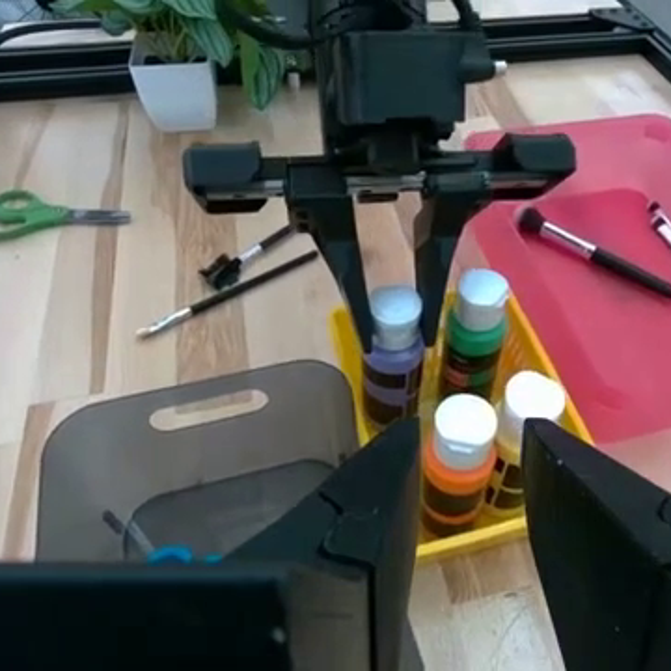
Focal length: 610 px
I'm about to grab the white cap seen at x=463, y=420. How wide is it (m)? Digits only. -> 0.025
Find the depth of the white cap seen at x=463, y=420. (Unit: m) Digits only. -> 0.260
